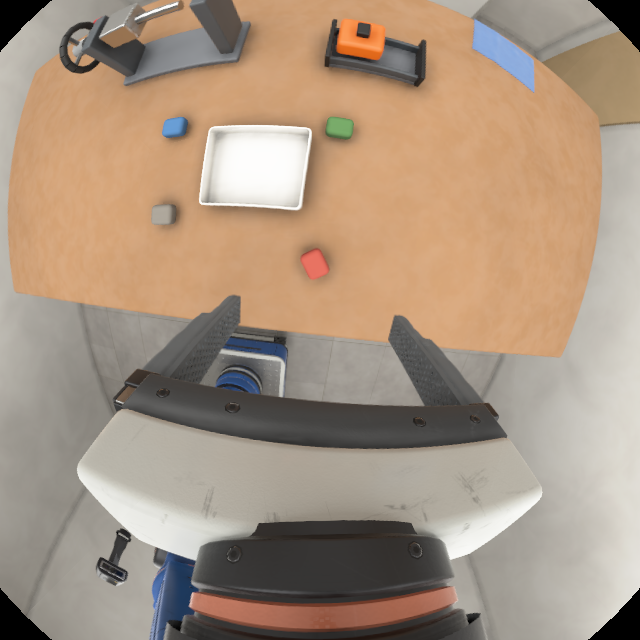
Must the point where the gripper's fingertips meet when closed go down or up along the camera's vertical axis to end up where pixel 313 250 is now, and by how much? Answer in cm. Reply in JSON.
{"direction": "up", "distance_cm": 10.5}

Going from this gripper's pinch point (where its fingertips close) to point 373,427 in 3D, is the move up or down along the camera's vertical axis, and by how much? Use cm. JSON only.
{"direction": "down", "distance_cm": 3.3}

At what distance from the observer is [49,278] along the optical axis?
1.255 ft

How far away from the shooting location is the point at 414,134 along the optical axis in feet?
1.047

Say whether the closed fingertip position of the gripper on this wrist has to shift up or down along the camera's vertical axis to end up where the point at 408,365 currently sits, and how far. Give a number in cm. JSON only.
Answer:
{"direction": "down", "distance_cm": 3.3}

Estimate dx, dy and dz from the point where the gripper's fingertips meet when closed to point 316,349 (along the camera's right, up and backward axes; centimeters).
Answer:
(-1.7, -16.3, -116.7)

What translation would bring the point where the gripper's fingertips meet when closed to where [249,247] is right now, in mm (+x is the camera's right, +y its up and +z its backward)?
(-113, 118, -183)

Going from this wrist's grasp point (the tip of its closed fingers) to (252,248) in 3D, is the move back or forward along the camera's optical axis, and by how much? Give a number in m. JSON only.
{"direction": "forward", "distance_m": 0.184}

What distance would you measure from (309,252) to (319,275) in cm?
3.9

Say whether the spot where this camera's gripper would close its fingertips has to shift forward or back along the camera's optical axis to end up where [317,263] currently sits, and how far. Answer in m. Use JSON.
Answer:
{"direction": "forward", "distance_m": 0.170}

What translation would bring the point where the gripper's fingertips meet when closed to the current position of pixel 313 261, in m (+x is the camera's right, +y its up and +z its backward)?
(-0.007, 0.088, -0.169)

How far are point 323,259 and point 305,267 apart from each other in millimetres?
30

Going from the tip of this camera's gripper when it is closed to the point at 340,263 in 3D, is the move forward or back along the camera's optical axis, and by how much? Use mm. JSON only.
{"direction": "forward", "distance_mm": 197}

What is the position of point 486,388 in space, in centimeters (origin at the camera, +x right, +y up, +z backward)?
(124.2, -51.1, -154.5)

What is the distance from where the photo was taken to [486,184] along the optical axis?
1.136ft

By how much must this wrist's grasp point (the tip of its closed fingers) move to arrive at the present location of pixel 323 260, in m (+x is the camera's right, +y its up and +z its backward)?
(0.008, 0.090, -0.171)

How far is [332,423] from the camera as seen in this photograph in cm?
6.9

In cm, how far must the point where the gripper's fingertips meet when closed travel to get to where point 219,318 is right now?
8.3

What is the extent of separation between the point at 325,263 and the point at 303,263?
0.034 metres

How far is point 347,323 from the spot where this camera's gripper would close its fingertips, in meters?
0.244
